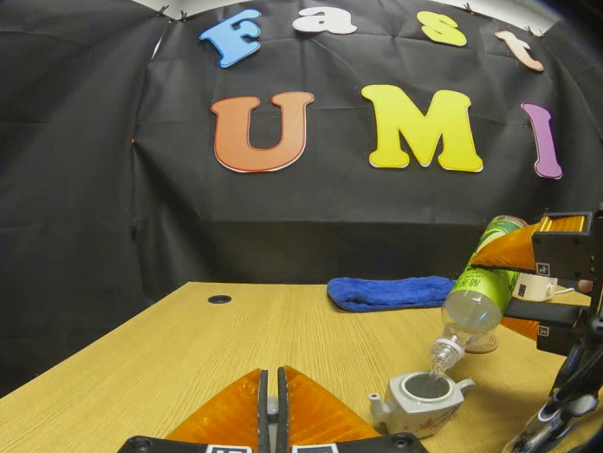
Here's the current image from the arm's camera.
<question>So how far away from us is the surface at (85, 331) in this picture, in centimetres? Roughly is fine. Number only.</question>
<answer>56</answer>
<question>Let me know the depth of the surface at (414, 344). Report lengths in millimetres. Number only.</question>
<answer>356</answer>
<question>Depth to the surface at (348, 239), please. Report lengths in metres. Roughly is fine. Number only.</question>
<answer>0.71</answer>
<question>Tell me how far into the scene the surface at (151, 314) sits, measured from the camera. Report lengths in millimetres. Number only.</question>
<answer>455</answer>
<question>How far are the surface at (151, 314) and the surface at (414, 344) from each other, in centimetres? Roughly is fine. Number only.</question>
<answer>48</answer>
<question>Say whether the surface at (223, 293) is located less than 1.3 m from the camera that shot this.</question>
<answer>yes</answer>
